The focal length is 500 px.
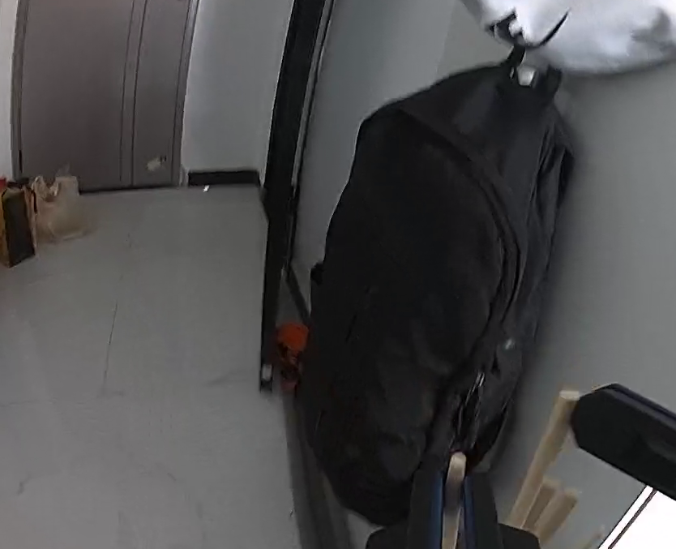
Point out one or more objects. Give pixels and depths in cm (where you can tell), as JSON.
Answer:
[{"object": "pale wooden chopstick", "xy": [451, 527]}, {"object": "black backpack", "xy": [442, 300], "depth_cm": 35.8}]

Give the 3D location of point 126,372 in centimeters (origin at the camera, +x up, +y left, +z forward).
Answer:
(-21.2, 52.6, 112.9)

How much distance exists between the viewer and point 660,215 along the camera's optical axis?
305mm

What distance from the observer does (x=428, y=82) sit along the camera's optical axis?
690 millimetres

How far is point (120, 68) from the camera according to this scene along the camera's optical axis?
2.002 metres

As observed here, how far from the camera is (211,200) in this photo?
7.188 feet

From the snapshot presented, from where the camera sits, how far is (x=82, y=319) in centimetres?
130.0

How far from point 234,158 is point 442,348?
7.087 ft

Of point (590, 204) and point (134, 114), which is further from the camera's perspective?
point (134, 114)

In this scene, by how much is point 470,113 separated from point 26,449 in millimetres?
1033

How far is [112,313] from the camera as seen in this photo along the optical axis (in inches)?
52.73

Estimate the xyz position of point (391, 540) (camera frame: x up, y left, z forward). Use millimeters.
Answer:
(-52, -9, 88)

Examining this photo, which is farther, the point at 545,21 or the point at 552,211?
the point at 552,211

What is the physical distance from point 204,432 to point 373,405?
0.682 metres

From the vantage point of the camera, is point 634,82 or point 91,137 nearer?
point 634,82

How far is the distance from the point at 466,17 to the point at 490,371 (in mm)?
464

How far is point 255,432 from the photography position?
3.280ft

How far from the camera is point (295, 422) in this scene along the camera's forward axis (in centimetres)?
103.6
